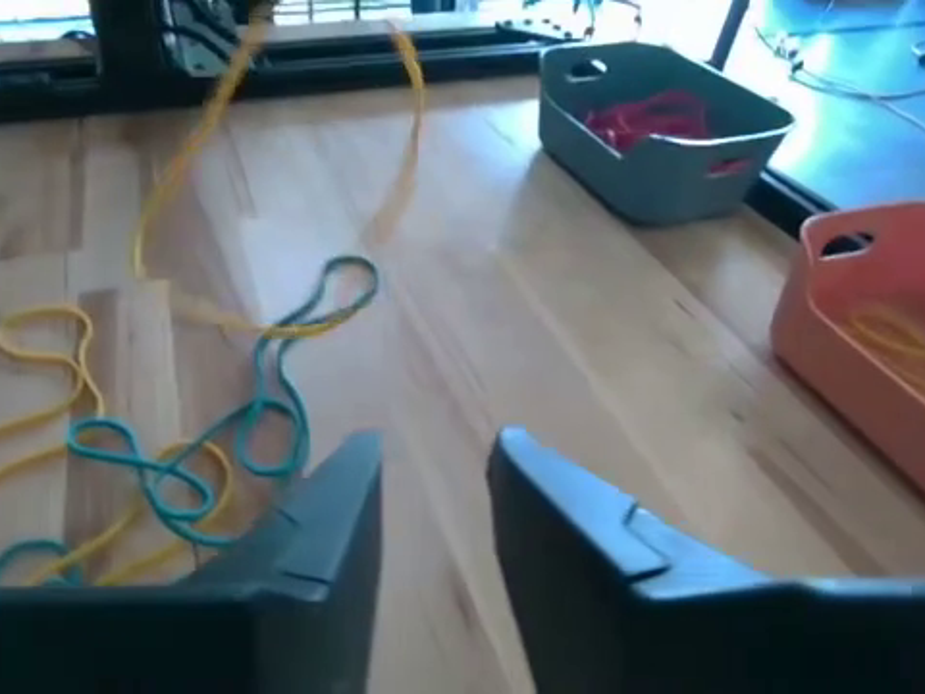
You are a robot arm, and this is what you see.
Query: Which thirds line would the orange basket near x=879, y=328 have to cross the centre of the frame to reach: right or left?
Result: Left.
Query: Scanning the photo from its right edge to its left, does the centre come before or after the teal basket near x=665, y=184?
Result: After.
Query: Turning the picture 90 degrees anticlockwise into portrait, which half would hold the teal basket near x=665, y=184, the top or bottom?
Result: Top.
